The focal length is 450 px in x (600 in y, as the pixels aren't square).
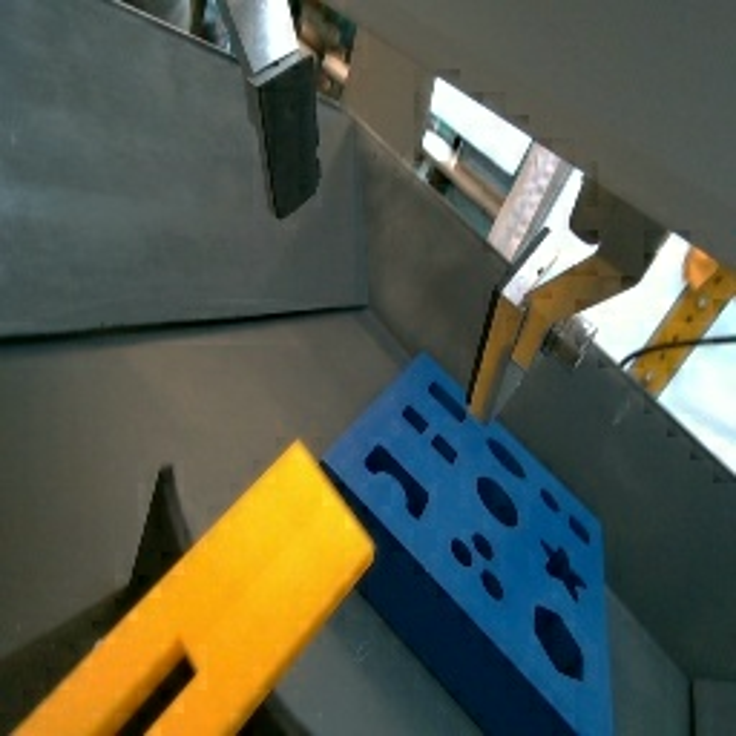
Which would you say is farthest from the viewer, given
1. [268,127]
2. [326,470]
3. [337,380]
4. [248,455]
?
[337,380]

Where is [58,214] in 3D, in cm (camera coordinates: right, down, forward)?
(-22.2, -8.5, 32.8)

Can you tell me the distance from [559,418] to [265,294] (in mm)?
350

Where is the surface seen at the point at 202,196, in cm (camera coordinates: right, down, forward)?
(-15.1, -12.3, 42.9)

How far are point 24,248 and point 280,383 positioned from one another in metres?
0.21

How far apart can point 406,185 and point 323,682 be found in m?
0.48

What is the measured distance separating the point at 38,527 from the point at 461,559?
26.9cm

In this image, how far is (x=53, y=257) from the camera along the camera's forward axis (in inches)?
12.71

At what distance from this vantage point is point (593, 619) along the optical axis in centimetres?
34.9

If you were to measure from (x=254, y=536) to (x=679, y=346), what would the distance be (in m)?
0.51

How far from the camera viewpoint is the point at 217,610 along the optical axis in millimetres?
178

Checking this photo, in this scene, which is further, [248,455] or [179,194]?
[179,194]

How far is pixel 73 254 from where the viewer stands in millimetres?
333

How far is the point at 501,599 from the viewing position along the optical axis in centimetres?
31.2

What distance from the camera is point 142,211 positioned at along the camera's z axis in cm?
37.9

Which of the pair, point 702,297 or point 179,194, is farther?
point 702,297

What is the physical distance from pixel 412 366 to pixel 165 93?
0.31 m

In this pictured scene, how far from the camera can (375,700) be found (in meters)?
0.28

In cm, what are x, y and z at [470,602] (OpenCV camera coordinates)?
(7.3, 11.6, 29.5)

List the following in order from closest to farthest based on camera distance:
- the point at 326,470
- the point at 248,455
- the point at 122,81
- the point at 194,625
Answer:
the point at 194,625, the point at 326,470, the point at 248,455, the point at 122,81

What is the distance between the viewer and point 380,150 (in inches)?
24.74

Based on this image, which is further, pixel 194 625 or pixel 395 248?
pixel 395 248

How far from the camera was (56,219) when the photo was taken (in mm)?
326
